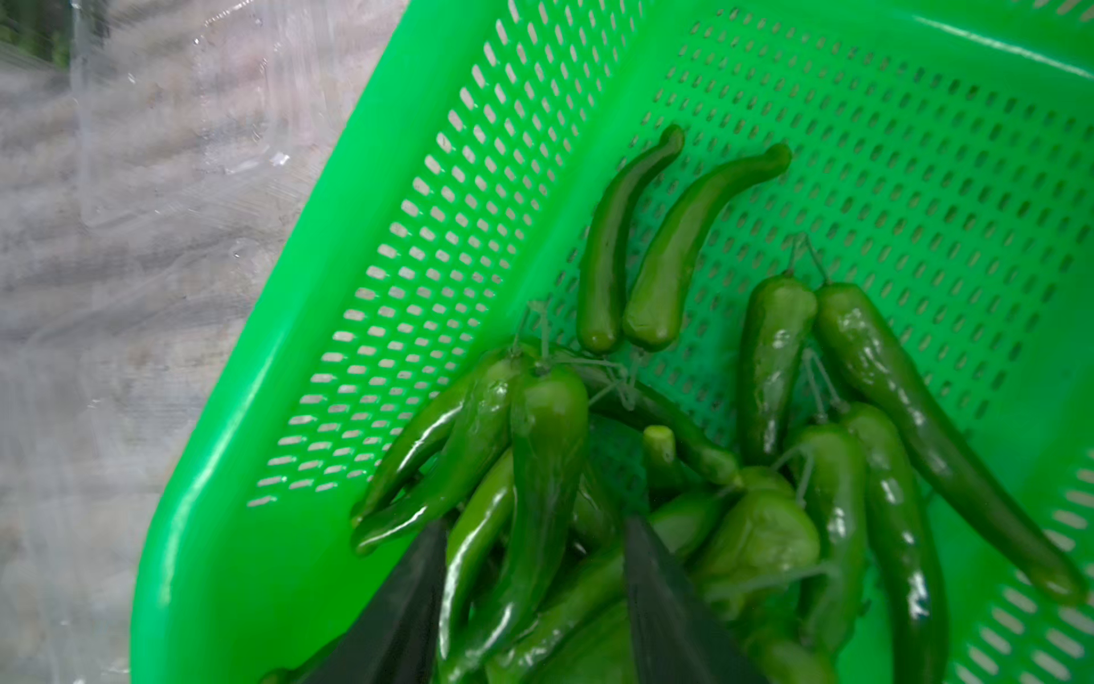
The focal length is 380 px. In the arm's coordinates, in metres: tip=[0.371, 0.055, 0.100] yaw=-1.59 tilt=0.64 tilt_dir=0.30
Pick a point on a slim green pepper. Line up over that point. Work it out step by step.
Slim green pepper: pixel (856, 338)
Going straight down, the gripper lands at: (547, 525)
Gap right in the picture ≈ 0.101 m
Gap up in the picture ≈ 0.054 m
Picture right, in the arm's axes = (cos(yaw), sin(yaw)) = (cos(-1.59), sin(-1.59)) = (-0.019, -1.000)
Picture up, in the arm's axes = (-sin(yaw), cos(yaw)) = (1.000, -0.019)
Move = gap right × picture right + gap up × picture up = 0.101 × (-0.019, -1.000) + 0.054 × (1.000, -0.019) = (0.052, -0.102) m
New position = tip + move = (0.371, 0.055) + (0.052, -0.102) = (0.423, -0.047) m
Distance to move = √(0.052² + (-0.102)²) = 0.114 m
Lined up to begin with (within 0.02 m)? 0.114 ≥ 0.02, so no
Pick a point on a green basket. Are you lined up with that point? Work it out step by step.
Green basket: pixel (929, 103)
Going straight down, the gripper lands at: (547, 525)
Gap right in the picture ≈ 0.146 m
Gap up in the picture ≈ 0.146 m
Picture right, in the arm's axes = (cos(yaw), sin(yaw)) = (cos(-1.59), sin(-1.59)) = (-0.019, -1.000)
Picture up, in the arm's axes = (-sin(yaw), cos(yaw)) = (1.000, -0.019)
Move = gap right × picture right + gap up × picture up = 0.146 × (-0.019, -1.000) + 0.146 × (1.000, -0.019) = (0.143, -0.149) m
New position = tip + move = (0.371, 0.055) + (0.143, -0.149) = (0.514, -0.094) m
Distance to move = √(0.143² + (-0.149)²) = 0.207 m
Lined up (within 0.02 m)? 0.207 ≥ 0.02, so no
